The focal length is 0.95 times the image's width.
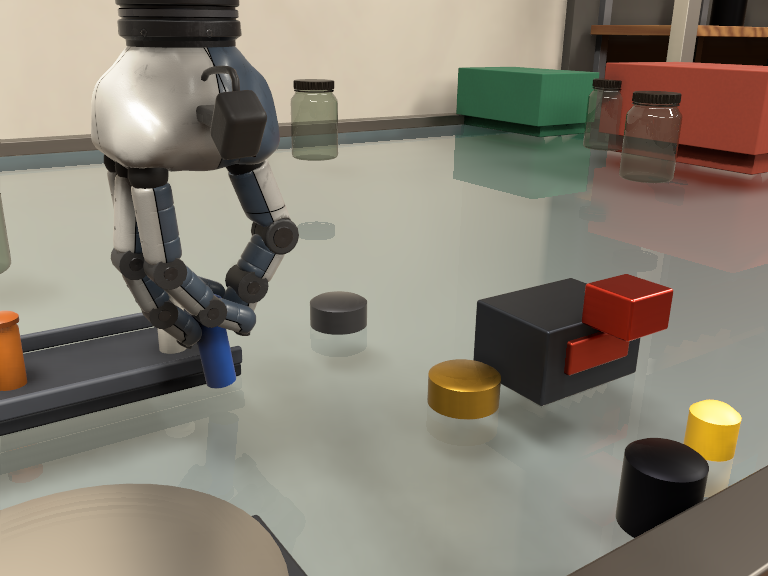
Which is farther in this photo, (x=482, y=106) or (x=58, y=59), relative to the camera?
(x=482, y=106)

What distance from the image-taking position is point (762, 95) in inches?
45.35

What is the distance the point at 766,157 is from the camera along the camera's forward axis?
121.9cm

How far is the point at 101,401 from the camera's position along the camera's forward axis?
43.1 cm

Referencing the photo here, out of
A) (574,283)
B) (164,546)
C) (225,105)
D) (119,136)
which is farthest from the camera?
(574,283)

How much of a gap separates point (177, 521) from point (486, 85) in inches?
63.10

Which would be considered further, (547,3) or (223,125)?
(547,3)

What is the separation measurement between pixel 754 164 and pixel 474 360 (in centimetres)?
93.4

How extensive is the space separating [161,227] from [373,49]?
1452mm

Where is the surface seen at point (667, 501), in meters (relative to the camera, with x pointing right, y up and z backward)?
(0.123, -0.093, -0.318)

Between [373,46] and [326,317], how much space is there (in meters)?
1.304

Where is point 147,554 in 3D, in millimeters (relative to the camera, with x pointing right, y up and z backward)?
(-64, -72, -199)

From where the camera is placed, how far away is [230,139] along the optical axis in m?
0.308

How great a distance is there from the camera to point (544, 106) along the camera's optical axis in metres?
1.576

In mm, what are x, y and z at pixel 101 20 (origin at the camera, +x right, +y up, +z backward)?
(-529, 500, -1370)

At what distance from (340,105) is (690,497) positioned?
4.914ft

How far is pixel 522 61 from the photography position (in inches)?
77.88

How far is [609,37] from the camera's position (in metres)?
2.096

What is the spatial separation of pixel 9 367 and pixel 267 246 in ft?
0.554

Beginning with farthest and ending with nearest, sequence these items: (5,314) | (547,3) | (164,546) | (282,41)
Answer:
(547,3) > (282,41) > (5,314) > (164,546)

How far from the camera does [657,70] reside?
129.8 centimetres

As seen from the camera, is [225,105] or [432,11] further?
[432,11]

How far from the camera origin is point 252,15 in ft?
5.014
